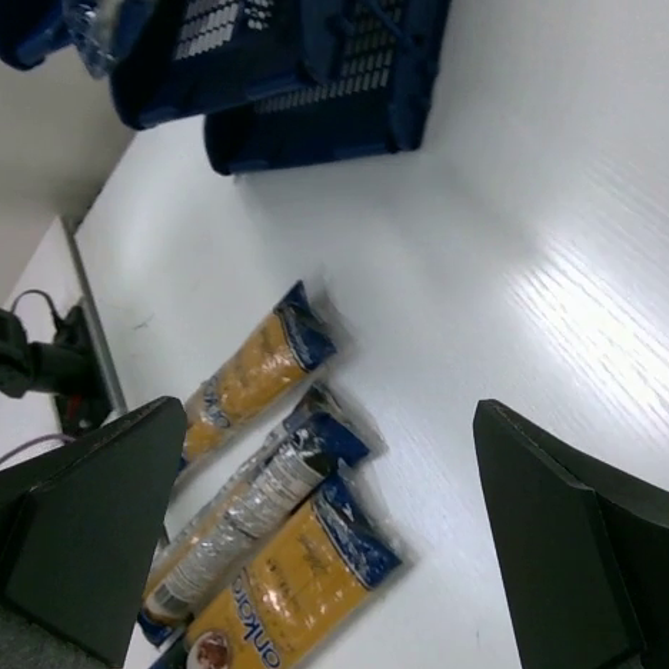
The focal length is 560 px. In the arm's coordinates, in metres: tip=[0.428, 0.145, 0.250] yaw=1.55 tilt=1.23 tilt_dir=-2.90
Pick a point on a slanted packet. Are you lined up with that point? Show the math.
Slanted packet: at (315, 439)
Going straight down, the gripper lands at: (575, 457)
Offset right in the picture ≈ -0.179 m
Offset up in the picture ≈ 0.019 m
Picture right, in the arm's axes = (cos(yaw), sin(yaw)) = (cos(1.55), sin(1.55)) = (0.021, 1.000)
Picture up, in the arm's axes = (-sin(yaw), cos(yaw)) = (-1.000, 0.021)
Move = offset right × picture right + offset up × picture up = -0.179 × (0.021, 1.000) + 0.019 × (-1.000, 0.021) = (-0.023, -0.179) m
New position = tip + move = (0.428, 0.145) + (-0.023, -0.179) = (0.405, -0.034) m
Length of the move = √((-0.023)² + (-0.179)²) = 0.180 m
Lined up (within 0.02 m)? 0.180 ≥ 0.02, so no
